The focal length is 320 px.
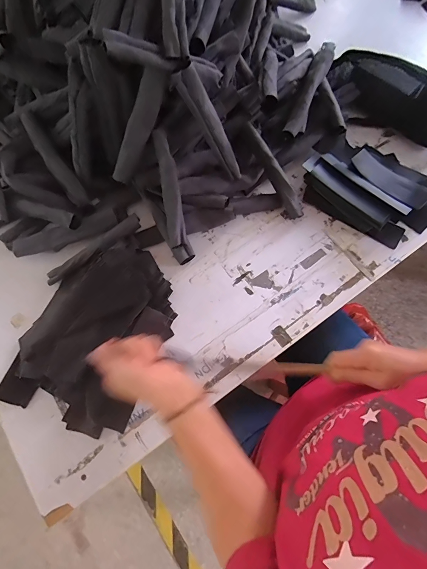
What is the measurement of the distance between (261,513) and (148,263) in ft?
1.24

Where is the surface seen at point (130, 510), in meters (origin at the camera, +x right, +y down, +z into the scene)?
(-0.289, 0.786, 1.103)

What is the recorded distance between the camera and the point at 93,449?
472mm

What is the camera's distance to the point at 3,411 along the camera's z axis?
0.49 meters

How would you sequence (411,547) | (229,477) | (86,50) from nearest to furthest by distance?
(411,547) < (229,477) < (86,50)

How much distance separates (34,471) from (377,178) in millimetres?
743

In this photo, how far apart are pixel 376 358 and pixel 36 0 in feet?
2.46

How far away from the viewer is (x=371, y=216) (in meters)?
0.56

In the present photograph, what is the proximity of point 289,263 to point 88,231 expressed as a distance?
36.1 centimetres

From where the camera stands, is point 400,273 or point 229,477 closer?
point 229,477

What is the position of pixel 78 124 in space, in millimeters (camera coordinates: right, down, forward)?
(-214, -255, 505)

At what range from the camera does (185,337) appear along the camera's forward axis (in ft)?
1.71

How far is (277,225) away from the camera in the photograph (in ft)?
1.95

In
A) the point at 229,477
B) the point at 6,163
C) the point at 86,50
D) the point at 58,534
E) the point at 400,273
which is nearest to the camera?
the point at 229,477

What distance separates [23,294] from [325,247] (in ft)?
1.79

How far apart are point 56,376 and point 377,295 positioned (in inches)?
49.38

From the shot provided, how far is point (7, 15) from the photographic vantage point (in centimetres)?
54.6

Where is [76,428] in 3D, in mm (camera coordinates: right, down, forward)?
(-205, 215, 474)

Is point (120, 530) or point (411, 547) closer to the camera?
point (411, 547)

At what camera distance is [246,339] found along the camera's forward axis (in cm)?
52.4

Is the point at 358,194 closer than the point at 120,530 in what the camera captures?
Yes

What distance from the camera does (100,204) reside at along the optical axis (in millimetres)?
613

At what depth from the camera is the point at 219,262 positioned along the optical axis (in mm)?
567
